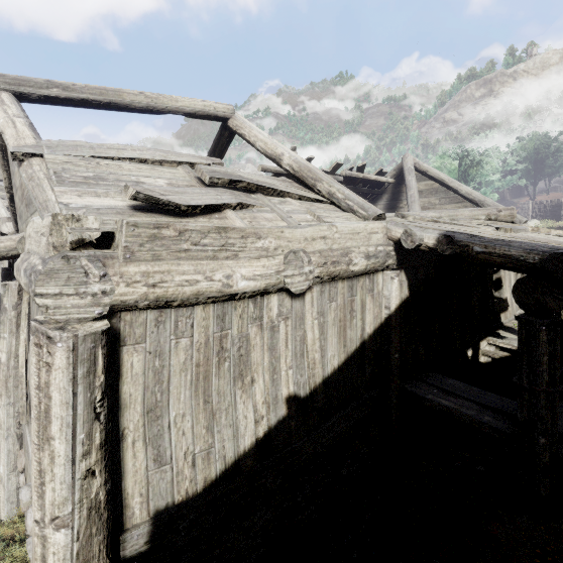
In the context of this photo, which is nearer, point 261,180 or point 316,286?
point 316,286

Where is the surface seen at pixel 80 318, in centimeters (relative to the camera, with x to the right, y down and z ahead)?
(-166, 30, 262)

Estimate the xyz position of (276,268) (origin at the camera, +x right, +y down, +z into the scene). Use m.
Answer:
(-0.06, -0.16, 3.94)

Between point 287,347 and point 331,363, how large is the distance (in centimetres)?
98

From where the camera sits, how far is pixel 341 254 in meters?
4.78

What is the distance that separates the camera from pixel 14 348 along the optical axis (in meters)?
5.87

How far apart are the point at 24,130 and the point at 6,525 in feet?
22.1

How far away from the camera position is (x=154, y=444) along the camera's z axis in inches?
125

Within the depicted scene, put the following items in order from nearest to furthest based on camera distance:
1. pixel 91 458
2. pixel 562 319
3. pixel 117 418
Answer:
pixel 91 458 < pixel 117 418 < pixel 562 319

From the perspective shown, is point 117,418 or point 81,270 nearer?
point 81,270

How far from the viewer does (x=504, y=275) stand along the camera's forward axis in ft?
34.2

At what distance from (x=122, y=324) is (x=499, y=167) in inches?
2103

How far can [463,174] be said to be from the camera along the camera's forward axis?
106 feet

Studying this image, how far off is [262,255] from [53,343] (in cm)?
226

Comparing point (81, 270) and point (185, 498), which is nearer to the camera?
point (81, 270)

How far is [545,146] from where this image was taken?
43530 millimetres

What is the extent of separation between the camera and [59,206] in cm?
299

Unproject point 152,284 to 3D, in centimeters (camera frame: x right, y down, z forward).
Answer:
(-120, 2, 297)

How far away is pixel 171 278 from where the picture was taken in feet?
10.1

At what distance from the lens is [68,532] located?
2.44 m

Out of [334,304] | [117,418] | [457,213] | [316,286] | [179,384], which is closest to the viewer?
[117,418]

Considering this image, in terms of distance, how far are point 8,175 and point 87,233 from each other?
6068 millimetres

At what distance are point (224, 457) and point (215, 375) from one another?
37.4 inches
